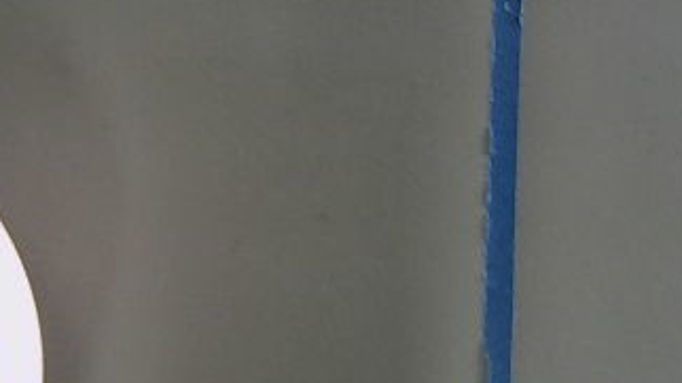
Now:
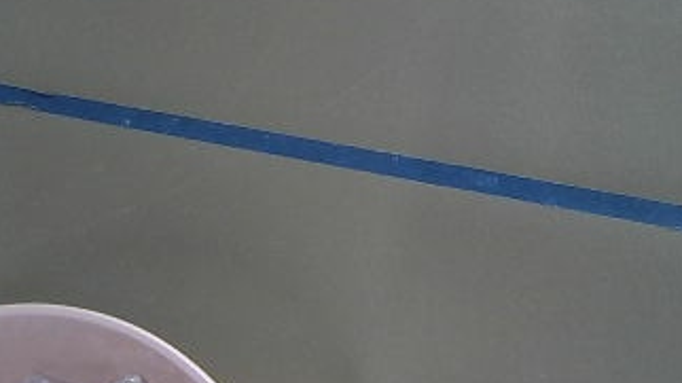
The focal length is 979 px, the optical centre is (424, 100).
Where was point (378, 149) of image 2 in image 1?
out of view
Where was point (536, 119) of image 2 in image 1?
out of view
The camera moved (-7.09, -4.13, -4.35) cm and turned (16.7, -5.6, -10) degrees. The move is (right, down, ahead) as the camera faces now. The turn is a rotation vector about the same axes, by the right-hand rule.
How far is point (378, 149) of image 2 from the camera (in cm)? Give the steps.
In image 1: out of view, so can't triangulate
Depth by eye ≈ 42.8 cm
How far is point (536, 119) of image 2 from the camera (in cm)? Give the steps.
In image 1: out of view, so can't triangulate
Depth by eye ≈ 42.2 cm
